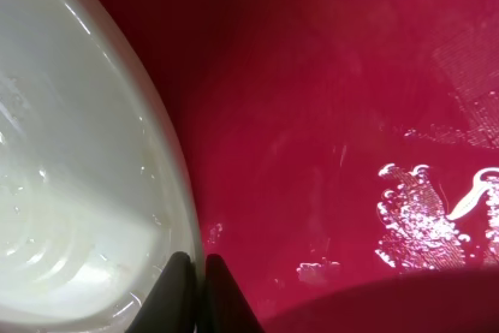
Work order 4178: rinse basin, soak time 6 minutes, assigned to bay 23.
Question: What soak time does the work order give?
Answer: The work order gives a soak time of 6 minutes.

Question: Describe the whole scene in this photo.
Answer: A close view from above shows a shiny, wet-looking red surface with a white, rounded dish-like object at the left. Bright glare and small droplets or wet patches show on the red surface, mostly toward the right. The dark tips of a gripper reach in from the bottom edge, next to the rim of the white object.

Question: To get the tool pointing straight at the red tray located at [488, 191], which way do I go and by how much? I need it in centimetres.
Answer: right: 6.1 cm, up: 2.6 cm

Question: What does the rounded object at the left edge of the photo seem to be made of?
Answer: It seems to be made of smooth, glossy ceramic or plastic.

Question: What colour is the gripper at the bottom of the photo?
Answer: Black.

